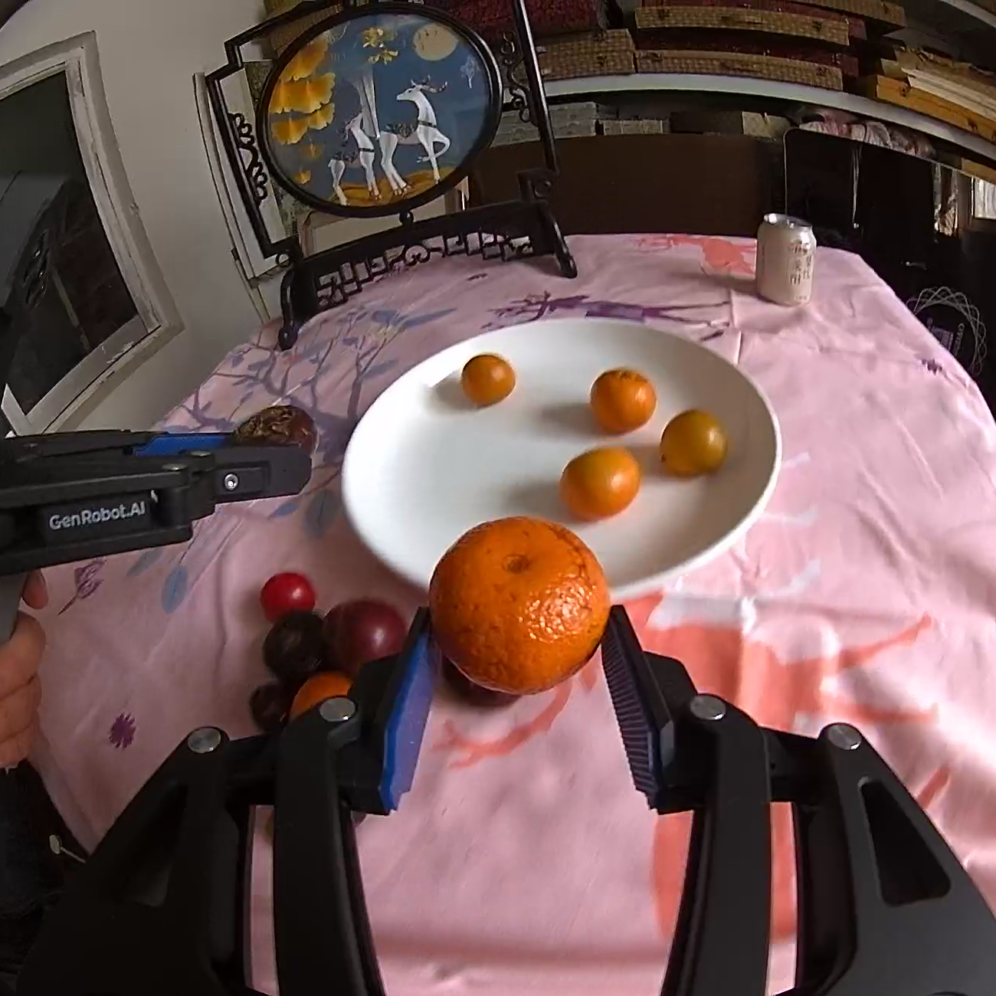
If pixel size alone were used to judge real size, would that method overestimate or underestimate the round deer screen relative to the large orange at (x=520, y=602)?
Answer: underestimate
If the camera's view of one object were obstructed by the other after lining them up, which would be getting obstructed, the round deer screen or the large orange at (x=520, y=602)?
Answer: the round deer screen
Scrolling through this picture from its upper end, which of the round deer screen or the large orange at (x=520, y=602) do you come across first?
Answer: the round deer screen
